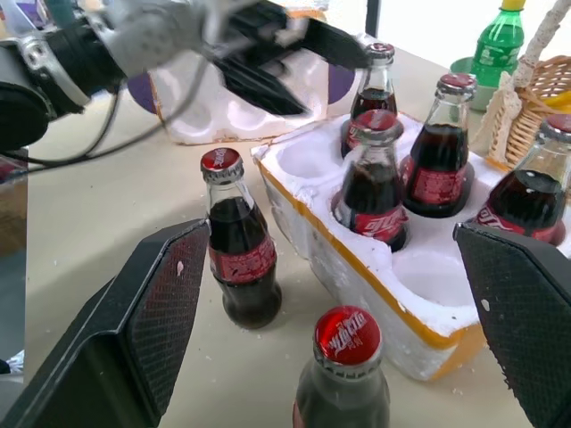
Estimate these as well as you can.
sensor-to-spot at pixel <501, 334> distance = 7.7 centimeters.
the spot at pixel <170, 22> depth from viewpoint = 26.1 centimeters.
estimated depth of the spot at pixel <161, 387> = 6.8 centimeters.
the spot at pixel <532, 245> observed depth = 7.5 centimeters.
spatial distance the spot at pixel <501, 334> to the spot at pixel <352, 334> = 7.4 centimeters.
